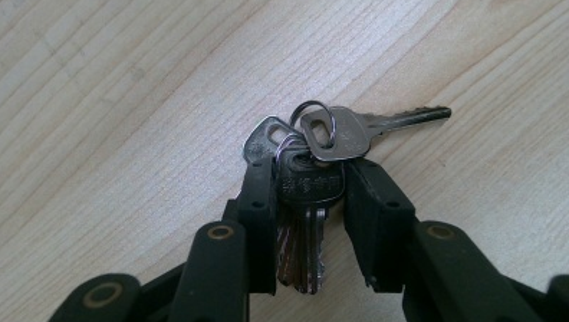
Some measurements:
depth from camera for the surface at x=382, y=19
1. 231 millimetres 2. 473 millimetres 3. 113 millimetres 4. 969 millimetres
3
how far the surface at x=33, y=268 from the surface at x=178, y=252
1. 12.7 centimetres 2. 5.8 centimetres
2
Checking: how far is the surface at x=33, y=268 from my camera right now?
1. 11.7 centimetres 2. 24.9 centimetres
1
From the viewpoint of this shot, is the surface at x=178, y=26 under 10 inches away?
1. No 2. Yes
2
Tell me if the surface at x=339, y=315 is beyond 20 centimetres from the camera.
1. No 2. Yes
1
